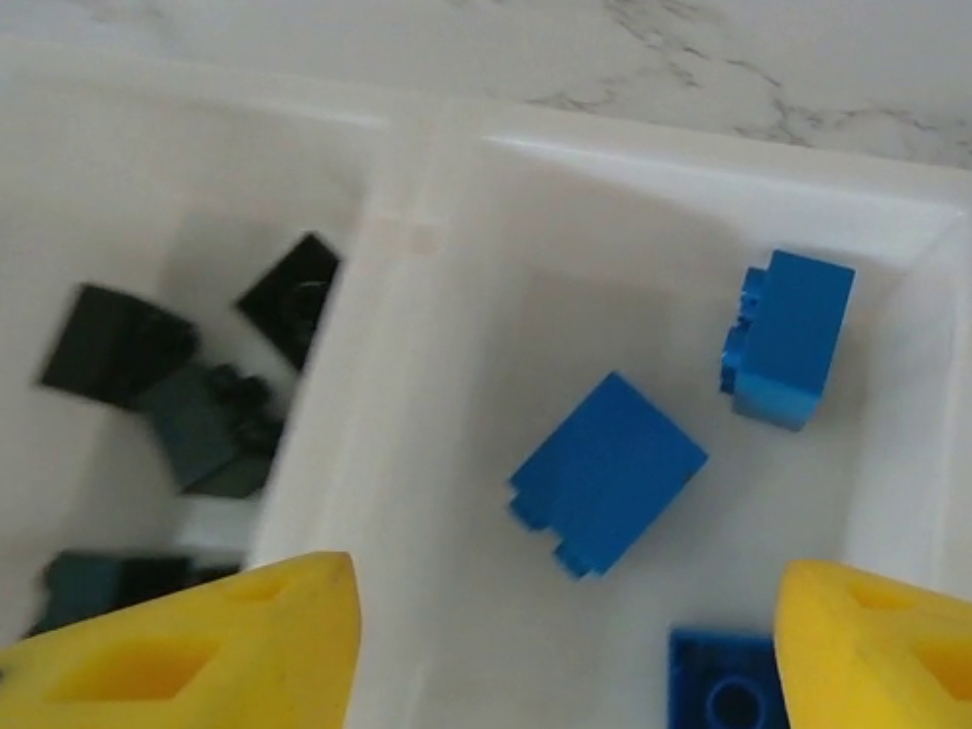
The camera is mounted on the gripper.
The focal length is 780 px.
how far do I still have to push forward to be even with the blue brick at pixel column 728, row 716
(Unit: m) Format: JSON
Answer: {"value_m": 0.051}
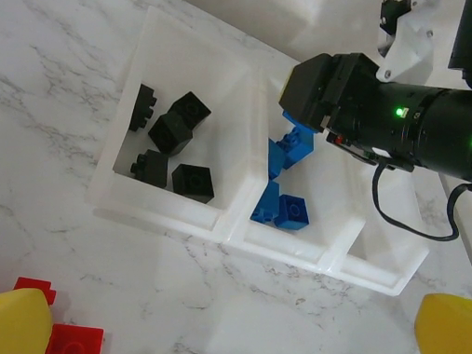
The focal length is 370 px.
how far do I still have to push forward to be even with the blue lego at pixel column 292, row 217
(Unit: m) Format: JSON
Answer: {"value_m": 0.263}
